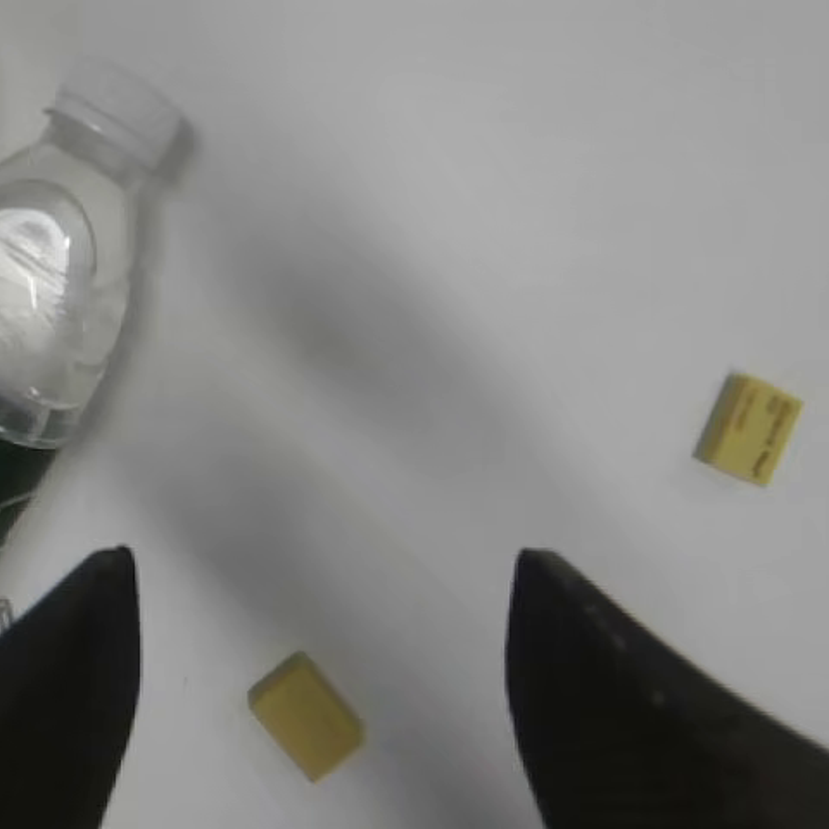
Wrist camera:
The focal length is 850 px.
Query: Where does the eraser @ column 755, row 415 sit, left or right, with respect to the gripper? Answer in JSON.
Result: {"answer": "right"}
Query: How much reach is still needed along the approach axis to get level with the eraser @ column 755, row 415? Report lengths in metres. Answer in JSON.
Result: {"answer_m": 0.15}
